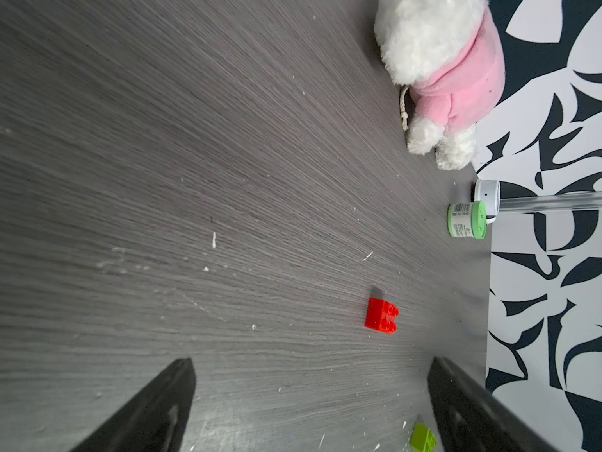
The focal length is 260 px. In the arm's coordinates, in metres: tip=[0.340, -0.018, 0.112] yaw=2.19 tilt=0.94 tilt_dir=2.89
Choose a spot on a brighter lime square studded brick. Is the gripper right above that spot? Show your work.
Brighter lime square studded brick: pixel (423, 442)
Spot straight below the gripper: (194, 325)
Error right in the picture ≈ 0.330 m
Error up in the picture ≈ -0.214 m
Picture right, in the arm's axes = (cos(yaw), sin(yaw)) = (cos(2.19), sin(2.19)) = (-0.580, 0.814)
Picture up, in the arm's axes = (-sin(yaw), cos(yaw)) = (-0.814, -0.580)
Move = error right × picture right + error up × picture up = 0.330 × (-0.580, 0.814) + (-0.214) × (-0.814, -0.580) = (-0.017, 0.393) m
Target = tip + move = (0.340, -0.018) + (-0.017, 0.393) = (0.323, 0.375) m
Length of the move = √((-0.017)² + 0.393²) = 0.393 m
Lined up (within 0.02 m)? 0.393 ≥ 0.02, so no
